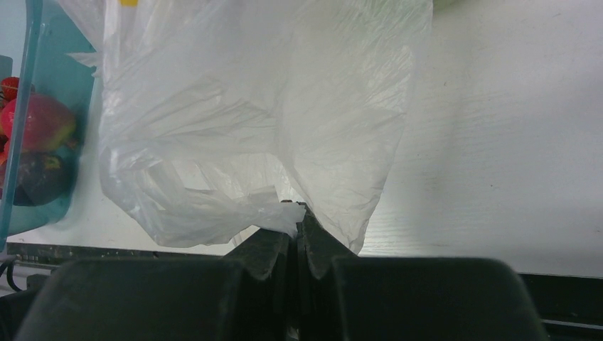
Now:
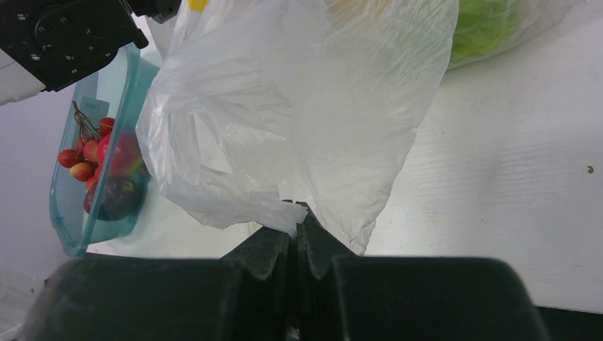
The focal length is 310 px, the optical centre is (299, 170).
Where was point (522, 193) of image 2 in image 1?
[537, 153]
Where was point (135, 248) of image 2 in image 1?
[72, 234]
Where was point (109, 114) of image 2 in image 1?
[13, 72]
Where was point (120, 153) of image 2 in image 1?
[35, 122]
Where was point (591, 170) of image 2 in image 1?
out of view
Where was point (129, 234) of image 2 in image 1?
[63, 219]
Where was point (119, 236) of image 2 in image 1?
[50, 222]
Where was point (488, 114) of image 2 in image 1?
[499, 61]
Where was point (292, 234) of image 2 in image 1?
on the gripper
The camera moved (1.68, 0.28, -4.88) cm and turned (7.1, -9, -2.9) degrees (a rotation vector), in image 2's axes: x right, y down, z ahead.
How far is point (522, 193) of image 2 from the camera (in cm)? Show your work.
Same point in image 1: (537, 153)
Lens distortion: small
Without the rotation = (537, 153) rotated by (-7.1, 9, 2.9) degrees = (627, 207)
Shift in x = 627 - 522 = 105 px
Pixels from centre = 627 - 299 = 328 px
Depth = (focal length * move right - pixels from centre * move ahead) / shift = (310 * 1.68 - 328 * (-4.88)) / 105 = (520.8 - (-1600.64)) / 105 = 2121.44 / 105 = 20.2 cm
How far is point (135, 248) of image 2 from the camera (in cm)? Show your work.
Same point in image 1: (72, 234)
Lens distortion: small
Without the rotation = (72, 234) rotated by (-7.1, 9, 2.9) degrees = (131, 257)
Shift in y = 257 - 248 = 9 px, too small to triangulate
Estimated depth ≈ 52.6 cm
